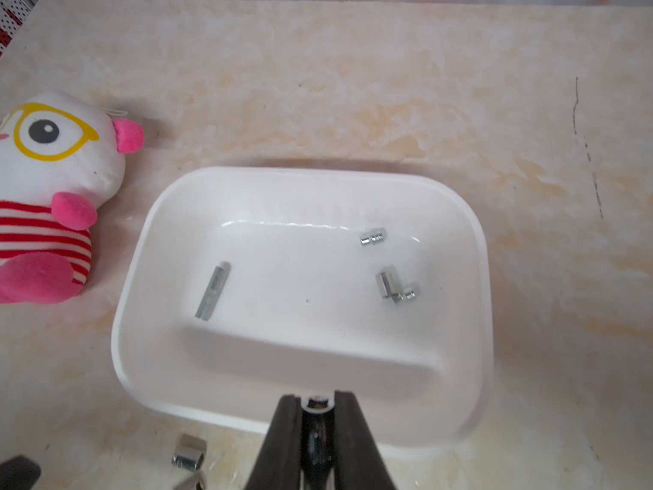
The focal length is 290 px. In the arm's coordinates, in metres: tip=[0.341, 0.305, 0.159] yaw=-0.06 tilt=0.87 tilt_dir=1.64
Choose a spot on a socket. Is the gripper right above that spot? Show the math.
Socket: at (315, 450)
Where the gripper would land: (316, 417)
Gap right in the picture ≈ 0.002 m
Gap up in the picture ≈ -0.006 m
Picture right, in the arm's axes = (cos(yaw), sin(yaw)) = (cos(-0.06), sin(-0.06)) = (0.998, -0.060)
Picture up, in the arm's axes = (-sin(yaw), cos(yaw)) = (0.060, 0.998)
Move = gap right × picture right + gap up × picture up = 0.002 × (0.998, -0.060) + (-0.006) × (0.060, 0.998) = (0.002, -0.006) m
Goal = tip + move = (0.341, 0.305) + (0.002, -0.006) = (0.343, 0.299) m
Distance to move = √(0.002² + (-0.006)²) = 0.006 m
Lined up (within 0.02 m)? 0.006 < 0.02, so yes
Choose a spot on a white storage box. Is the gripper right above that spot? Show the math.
White storage box: at (301, 176)
Where the gripper would land: (316, 417)
Gap right in the picture ≈ -0.023 m
Gap up in the picture ≈ 0.147 m
Picture right, in the arm's axes = (cos(yaw), sin(yaw)) = (cos(-0.06), sin(-0.06)) = (0.998, -0.060)
Picture up, in the arm's axes = (-sin(yaw), cos(yaw)) = (0.060, 0.998)
Move = gap right × picture right + gap up × picture up = -0.023 × (0.998, -0.060) + 0.147 × (0.060, 0.998) = (-0.014, 0.148) m
Goal = tip + move = (0.341, 0.305) + (-0.014, 0.148) = (0.327, 0.453) m
Distance to move = √((-0.014)² + 0.148²) = 0.149 m
Lined up (within 0.02 m)? 0.149 ≥ 0.02, so no
